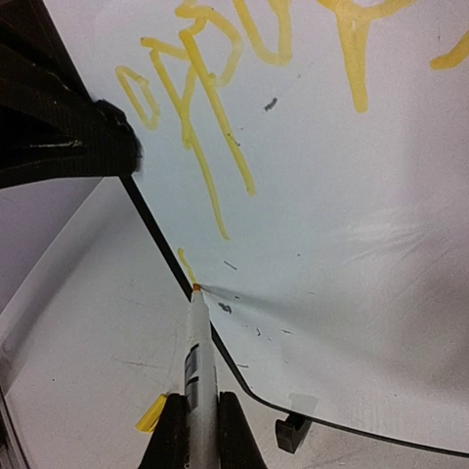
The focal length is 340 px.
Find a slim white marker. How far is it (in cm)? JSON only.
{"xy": [199, 376], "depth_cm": 10.3}
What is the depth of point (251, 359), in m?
0.166
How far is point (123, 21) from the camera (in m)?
0.069
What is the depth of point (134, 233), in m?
0.455
